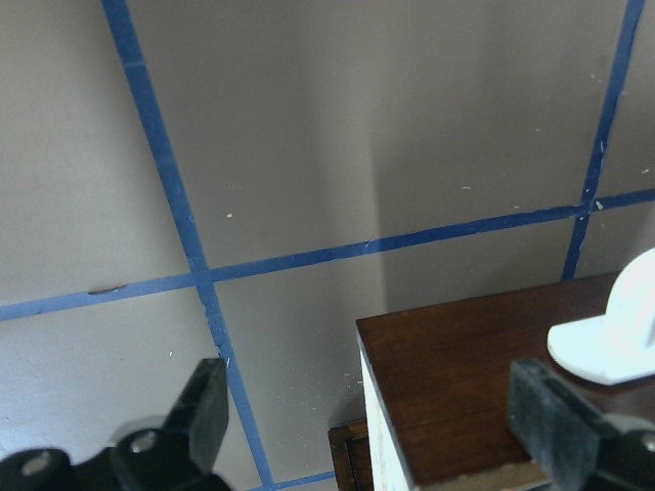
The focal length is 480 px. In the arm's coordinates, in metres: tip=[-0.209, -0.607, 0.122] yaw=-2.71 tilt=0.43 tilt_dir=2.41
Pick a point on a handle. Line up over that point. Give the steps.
Handle: pixel (614, 339)
Going straight down, the gripper lands at: (319, 192)
Error right in the image ≈ 0.091 m
Error up in the image ≈ -0.008 m
Image right, in the arm's axes = (cos(yaw), sin(yaw)) = (cos(-2.71), sin(-2.71)) = (-0.908, -0.418)
Image up, in the arm's axes = (-sin(yaw), cos(yaw)) = (0.418, -0.908)
Move = error right × image right + error up × image up = 0.091 × (-0.908, -0.418) + (-0.008) × (0.418, -0.908) = (-0.086, -0.031) m
Target = tip + move = (-0.209, -0.607) + (-0.086, -0.031) = (-0.295, -0.638) m
Distance to move = √((-0.086)² + (-0.031)²) = 0.091 m
Lined up to begin with (within 0.02 m)? 0.091 ≥ 0.02, so no
